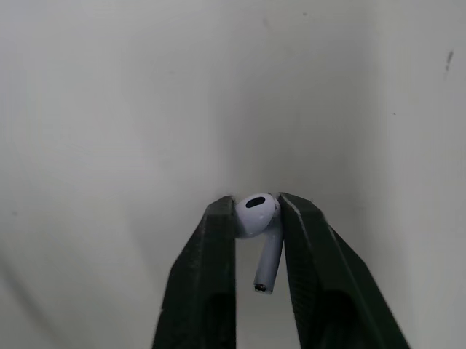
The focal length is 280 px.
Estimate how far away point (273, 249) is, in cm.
9.4
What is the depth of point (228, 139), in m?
0.10
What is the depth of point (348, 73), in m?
0.09
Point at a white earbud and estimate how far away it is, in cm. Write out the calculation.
Location: (258, 212)
Opposite edges: (255, 194), (266, 293)
Size in pixels = sqrt((266 - 255)^2 + (293 - 194)^2) = 100 px
True size: about 3.2 cm
Depth = focal length * true size / size in pixels = 280 * 3.2 / 100 = 9.0 cm
